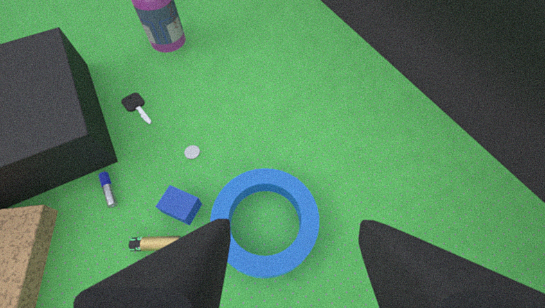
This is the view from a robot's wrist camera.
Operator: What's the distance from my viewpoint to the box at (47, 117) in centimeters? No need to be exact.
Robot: 30 centimetres
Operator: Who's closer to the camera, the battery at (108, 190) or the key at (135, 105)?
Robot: The battery
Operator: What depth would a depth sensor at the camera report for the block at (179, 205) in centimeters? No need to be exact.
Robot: 30 centimetres
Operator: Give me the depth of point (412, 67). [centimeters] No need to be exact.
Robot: 50 centimetres
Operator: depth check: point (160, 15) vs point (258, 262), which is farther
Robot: Point (160, 15)
